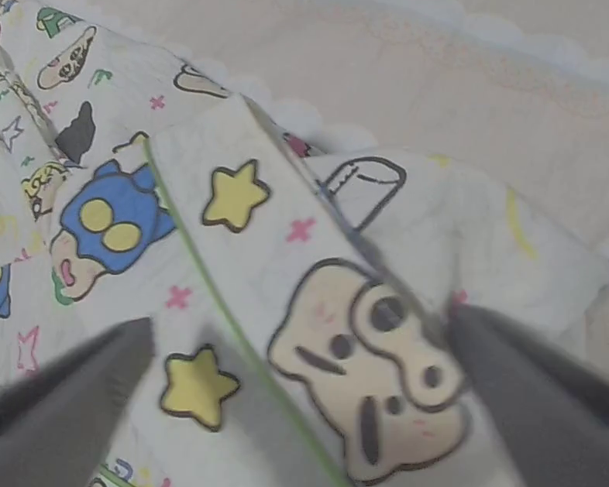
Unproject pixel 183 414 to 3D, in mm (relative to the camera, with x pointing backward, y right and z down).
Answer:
(-111, -33, 49)

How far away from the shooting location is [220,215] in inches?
4.64

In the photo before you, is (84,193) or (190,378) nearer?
(190,378)

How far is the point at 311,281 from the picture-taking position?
102mm

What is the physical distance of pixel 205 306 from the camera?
4.46 inches

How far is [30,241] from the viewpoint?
16.2 cm

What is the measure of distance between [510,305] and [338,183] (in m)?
0.06

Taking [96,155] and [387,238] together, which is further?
[96,155]

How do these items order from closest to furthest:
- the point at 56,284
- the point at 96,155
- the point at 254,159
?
the point at 254,159 < the point at 56,284 < the point at 96,155

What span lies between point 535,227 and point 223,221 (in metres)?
0.08

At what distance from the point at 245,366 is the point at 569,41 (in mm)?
174

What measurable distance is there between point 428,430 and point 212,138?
0.10 metres

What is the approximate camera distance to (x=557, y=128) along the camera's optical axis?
0.14m

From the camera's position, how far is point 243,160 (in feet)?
0.40

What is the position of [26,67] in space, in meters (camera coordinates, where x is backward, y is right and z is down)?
(-0.224, -0.196, -0.110)

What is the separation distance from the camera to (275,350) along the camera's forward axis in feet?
0.33

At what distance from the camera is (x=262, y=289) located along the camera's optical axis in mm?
107

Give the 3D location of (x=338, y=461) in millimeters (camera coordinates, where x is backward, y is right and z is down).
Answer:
(-92, 8, 50)

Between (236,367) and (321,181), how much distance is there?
0.06 metres

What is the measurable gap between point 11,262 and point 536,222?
20.3 cm

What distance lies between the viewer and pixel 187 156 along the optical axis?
12.7 cm

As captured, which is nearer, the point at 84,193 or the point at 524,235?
the point at 524,235

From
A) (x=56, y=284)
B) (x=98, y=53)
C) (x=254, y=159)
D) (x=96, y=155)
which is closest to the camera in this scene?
(x=254, y=159)
